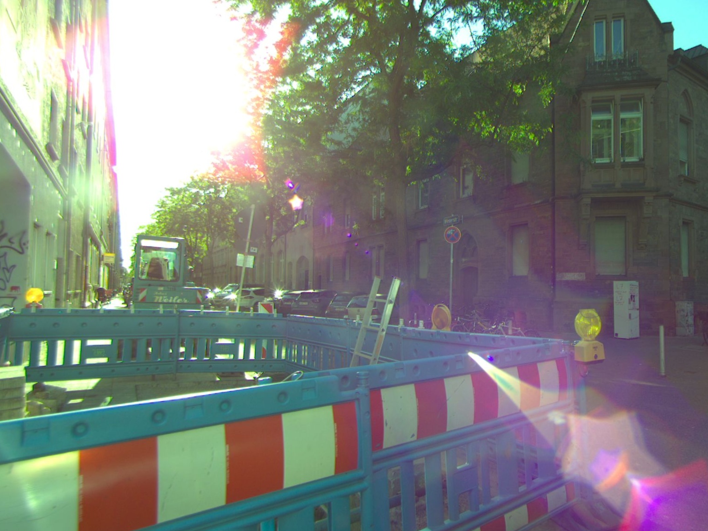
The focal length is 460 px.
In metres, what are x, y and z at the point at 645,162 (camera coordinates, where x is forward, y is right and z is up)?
(14.17, 9.47, 3.23)

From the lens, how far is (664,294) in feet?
47.9

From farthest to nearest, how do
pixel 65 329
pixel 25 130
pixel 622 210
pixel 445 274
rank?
1. pixel 445 274
2. pixel 622 210
3. pixel 25 130
4. pixel 65 329

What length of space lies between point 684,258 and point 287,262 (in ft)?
110

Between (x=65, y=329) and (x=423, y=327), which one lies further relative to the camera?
(x=65, y=329)

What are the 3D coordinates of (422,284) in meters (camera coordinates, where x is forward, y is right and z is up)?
(23.38, 3.53, -0.91)

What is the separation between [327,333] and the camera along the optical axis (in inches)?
267

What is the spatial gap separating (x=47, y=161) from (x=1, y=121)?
4.55 meters

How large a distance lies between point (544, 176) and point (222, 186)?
1517 inches

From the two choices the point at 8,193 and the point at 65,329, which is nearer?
the point at 65,329

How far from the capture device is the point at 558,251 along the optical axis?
15651 millimetres

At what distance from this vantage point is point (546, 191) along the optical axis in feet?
53.3

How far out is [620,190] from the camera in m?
14.4

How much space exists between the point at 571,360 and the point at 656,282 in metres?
7.43

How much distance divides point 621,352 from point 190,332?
9727 mm

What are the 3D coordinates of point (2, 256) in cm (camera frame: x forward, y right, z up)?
(834, -605, 16)

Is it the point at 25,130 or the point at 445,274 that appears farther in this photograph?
the point at 445,274

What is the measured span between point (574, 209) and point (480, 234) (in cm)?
460

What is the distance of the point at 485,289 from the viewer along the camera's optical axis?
1912 centimetres

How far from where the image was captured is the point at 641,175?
562 inches

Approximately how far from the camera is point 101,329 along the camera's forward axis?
277 inches

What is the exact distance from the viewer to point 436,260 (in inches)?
878

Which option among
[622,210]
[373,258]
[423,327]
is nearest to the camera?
[423,327]
